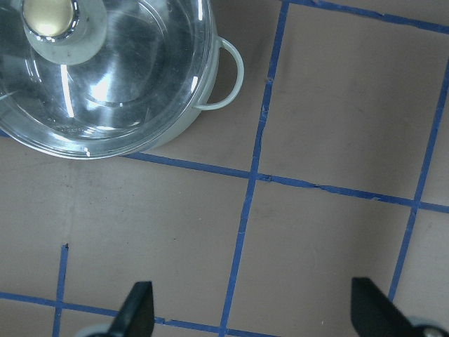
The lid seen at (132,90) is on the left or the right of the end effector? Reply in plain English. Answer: Measured against the claw, the lid seen at (132,90) lies left.
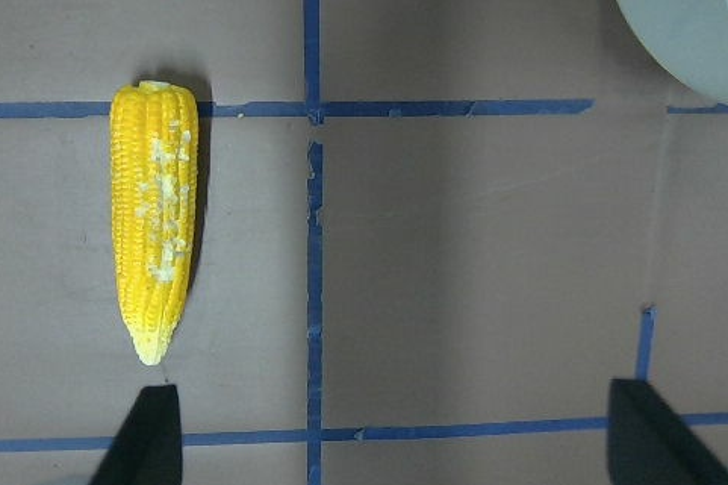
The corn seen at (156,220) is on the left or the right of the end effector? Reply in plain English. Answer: Measured against the claw, the corn seen at (156,220) lies left.
